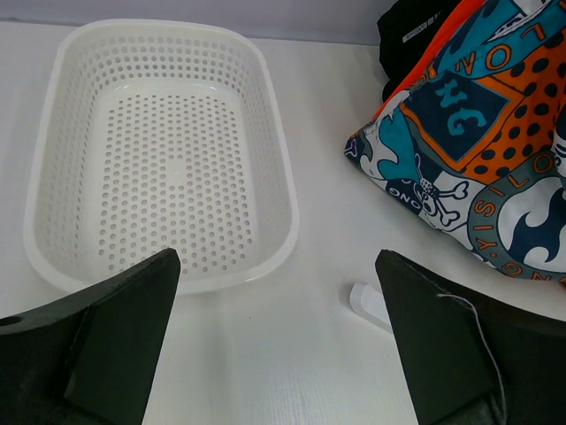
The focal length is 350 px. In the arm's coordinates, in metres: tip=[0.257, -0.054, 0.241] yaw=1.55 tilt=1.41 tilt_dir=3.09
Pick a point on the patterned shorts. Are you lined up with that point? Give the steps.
Patterned shorts: pixel (482, 133)
Going straight down, the gripper lands at: (237, 351)
Offset right in the picture ≈ 0.203 m
Offset up in the picture ≈ 0.174 m
Picture right, in the arm's axes = (cos(yaw), sin(yaw)) = (cos(1.55), sin(1.55)) = (0.021, 1.000)
Picture up, in the arm's axes = (-sin(yaw), cos(yaw)) = (-1.000, 0.021)
Move = offset right × picture right + offset up × picture up = 0.203 × (0.021, 1.000) + 0.174 × (-1.000, 0.021) = (-0.170, 0.207) m
Target = tip + move = (0.257, -0.054) + (-0.170, 0.207) = (0.087, 0.153) m
Distance to move = √((-0.170)² + 0.207²) = 0.268 m
Lined up (within 0.02 m)? 0.268 ≥ 0.02, so no
